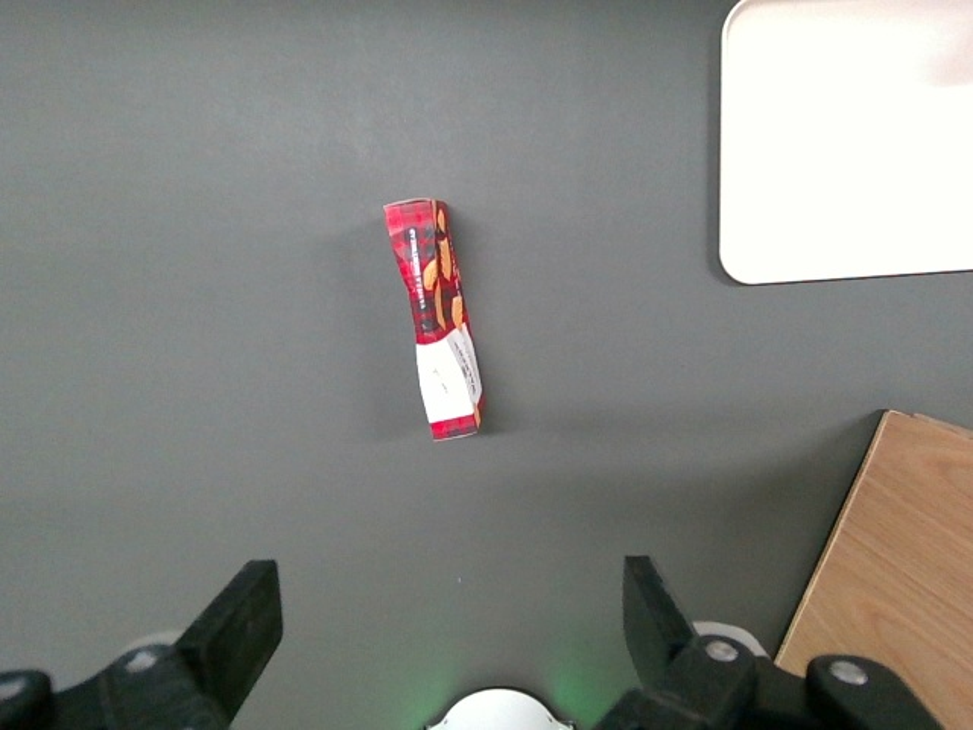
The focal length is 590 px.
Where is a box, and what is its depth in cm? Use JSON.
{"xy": [438, 320], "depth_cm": 52.2}
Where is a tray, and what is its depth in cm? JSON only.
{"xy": [850, 137], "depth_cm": 57.2}
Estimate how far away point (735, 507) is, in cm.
65.7
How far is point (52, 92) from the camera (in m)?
0.569
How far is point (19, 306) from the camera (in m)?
0.614
